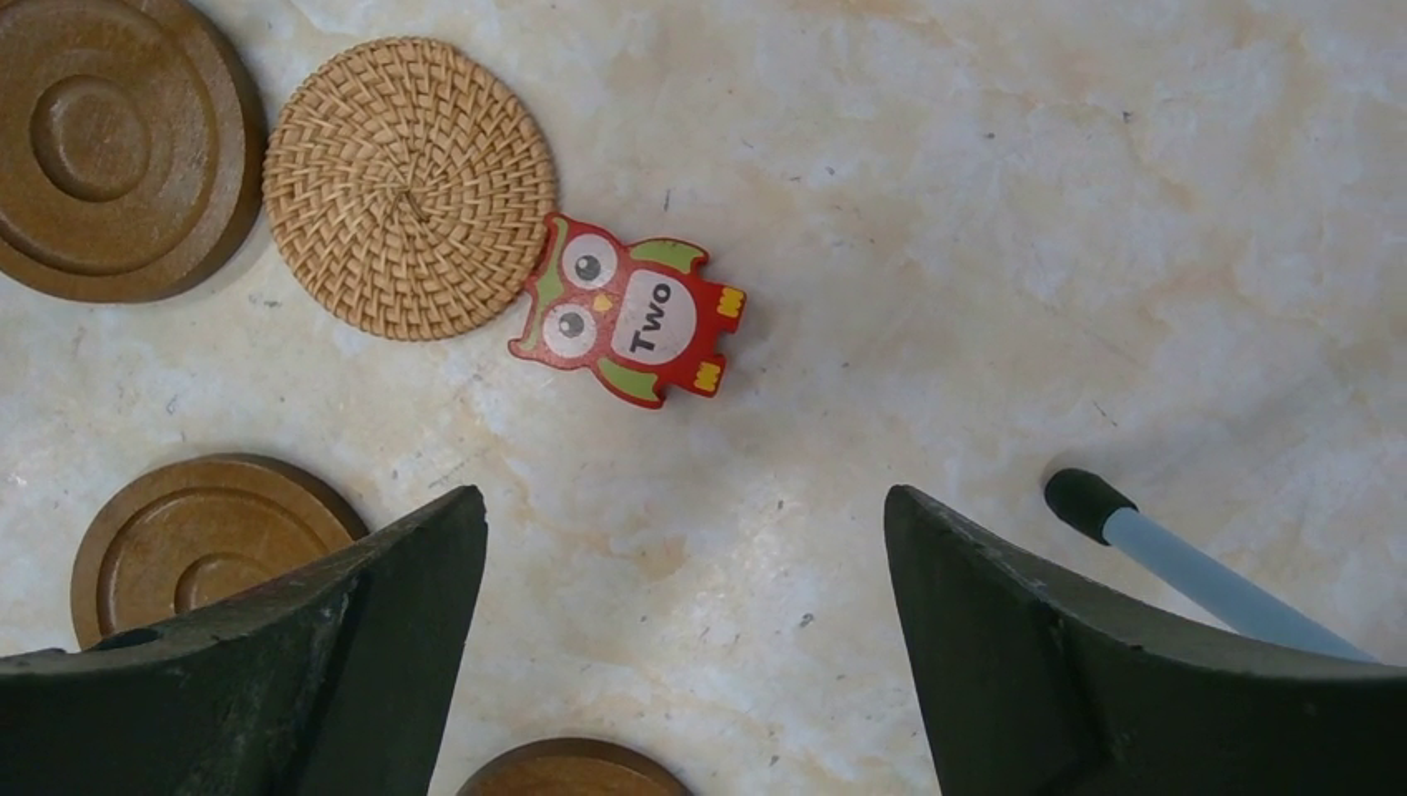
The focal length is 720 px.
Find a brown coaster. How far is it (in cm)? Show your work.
Pixel: (221, 521)
Edge pixels: (73, 576), (326, 485)
Span in pixels = √((326 − 73)² + (576 − 485)²) = 269 px
Actual span ≈ 9.5 cm
Depth = focal length × actual span ÷ span in pixels = 720 × 9.5 ÷ 269 = 25.4 cm
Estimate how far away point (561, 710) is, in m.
0.267
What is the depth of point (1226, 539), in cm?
25.7
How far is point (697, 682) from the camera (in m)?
0.265
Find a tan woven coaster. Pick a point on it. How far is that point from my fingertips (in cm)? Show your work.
Where the fingertips would meet: at (684, 501), depth ≈ 14.9 cm
Tan woven coaster: at (407, 165), depth ≈ 24.0 cm
Ahead = object depth − fingertip depth = 24.0 − 14.9 = 9.1 cm
Right of the fingertips ≈ -9.6 cm
Down from the fingertips ≈ -10.0 cm
Straight-line distance = √(ahead² + right² + down²) = √(9.1² + (-9.6)² + (-10.0)²) = 16.6 cm
